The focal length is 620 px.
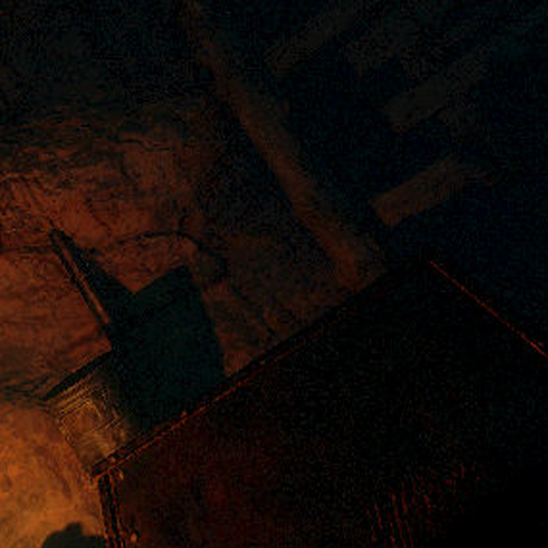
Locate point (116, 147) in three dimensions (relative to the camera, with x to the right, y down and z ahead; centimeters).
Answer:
(-135, -108, 496)

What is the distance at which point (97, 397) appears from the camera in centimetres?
404

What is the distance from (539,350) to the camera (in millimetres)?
1992

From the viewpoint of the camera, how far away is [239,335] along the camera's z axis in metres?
5.58

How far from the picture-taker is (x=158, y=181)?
16.5 ft

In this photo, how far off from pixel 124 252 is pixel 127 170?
2.37 feet

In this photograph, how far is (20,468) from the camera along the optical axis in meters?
4.63

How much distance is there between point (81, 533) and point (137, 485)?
2.68 m

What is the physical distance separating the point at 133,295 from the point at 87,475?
147 centimetres

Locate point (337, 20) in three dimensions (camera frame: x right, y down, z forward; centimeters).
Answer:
(44, -179, 415)

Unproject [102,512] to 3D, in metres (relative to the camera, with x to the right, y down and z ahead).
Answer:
(-0.59, 0.77, 2.21)

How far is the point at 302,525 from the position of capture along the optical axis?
1924 millimetres

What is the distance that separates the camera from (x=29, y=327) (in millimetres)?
5363

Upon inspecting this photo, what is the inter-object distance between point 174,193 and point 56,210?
99 centimetres

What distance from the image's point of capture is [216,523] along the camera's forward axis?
2026 millimetres

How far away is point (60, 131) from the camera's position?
16.3ft
